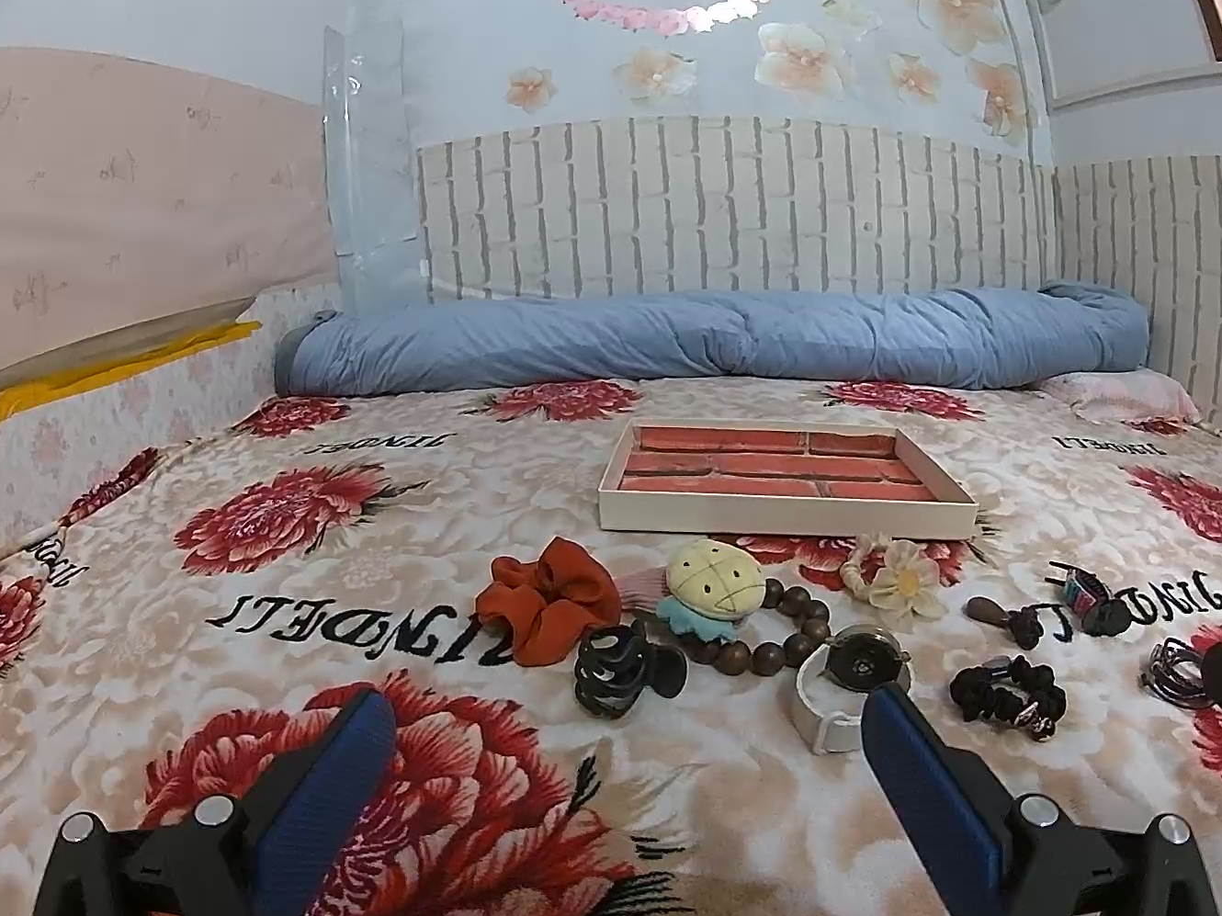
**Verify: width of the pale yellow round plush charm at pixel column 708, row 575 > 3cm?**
yes

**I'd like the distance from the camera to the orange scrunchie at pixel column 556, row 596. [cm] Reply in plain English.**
Relative to the camera, the orange scrunchie at pixel column 556, row 596 sits at a depth of 35.2cm.

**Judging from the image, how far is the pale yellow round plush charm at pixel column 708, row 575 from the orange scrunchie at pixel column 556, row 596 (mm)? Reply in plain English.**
The orange scrunchie at pixel column 556, row 596 lies at a distance from the pale yellow round plush charm at pixel column 708, row 575 of about 96mm.

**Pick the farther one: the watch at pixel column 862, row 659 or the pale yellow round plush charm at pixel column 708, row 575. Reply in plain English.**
Of the watch at pixel column 862, row 659 and the pale yellow round plush charm at pixel column 708, row 575, the one sitting further away is the pale yellow round plush charm.

